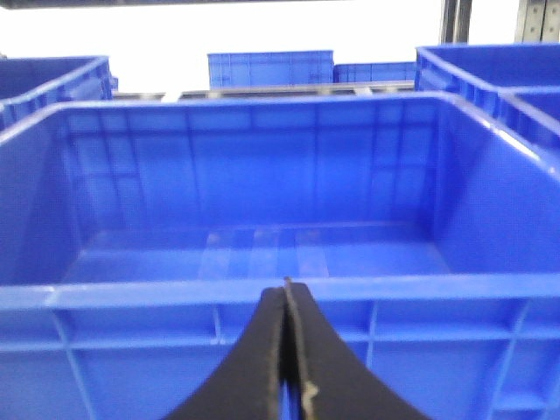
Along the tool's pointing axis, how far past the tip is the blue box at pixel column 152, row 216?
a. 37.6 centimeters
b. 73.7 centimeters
a
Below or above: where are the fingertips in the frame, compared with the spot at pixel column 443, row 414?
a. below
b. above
b
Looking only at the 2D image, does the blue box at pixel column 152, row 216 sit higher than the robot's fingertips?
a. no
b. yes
b
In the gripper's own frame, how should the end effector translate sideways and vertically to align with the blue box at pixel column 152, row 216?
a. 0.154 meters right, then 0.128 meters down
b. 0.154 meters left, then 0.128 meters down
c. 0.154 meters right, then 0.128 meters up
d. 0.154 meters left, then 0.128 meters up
b
